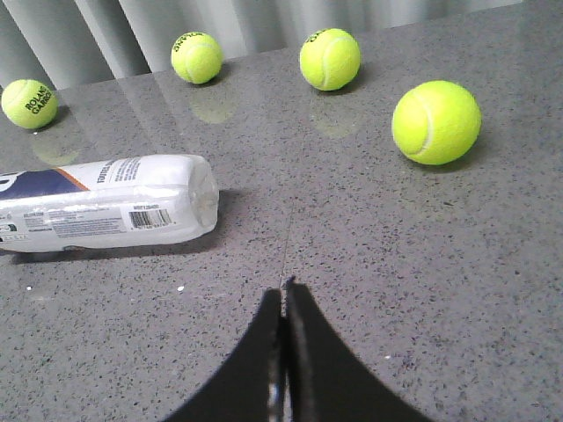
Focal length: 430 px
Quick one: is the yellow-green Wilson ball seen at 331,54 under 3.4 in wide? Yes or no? Yes.
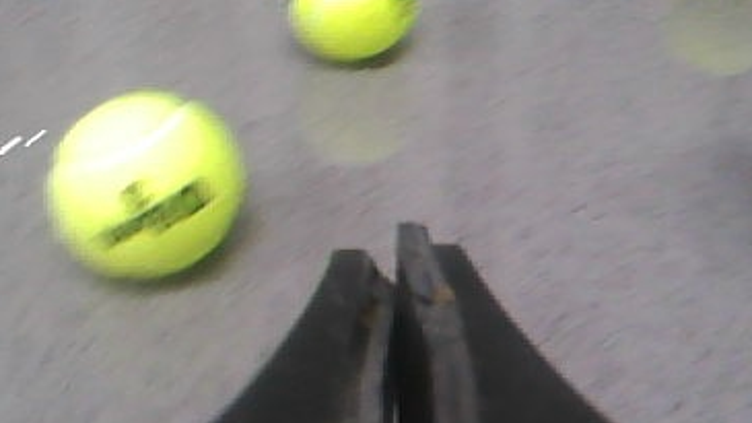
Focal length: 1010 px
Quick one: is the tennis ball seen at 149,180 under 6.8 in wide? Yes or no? Yes.
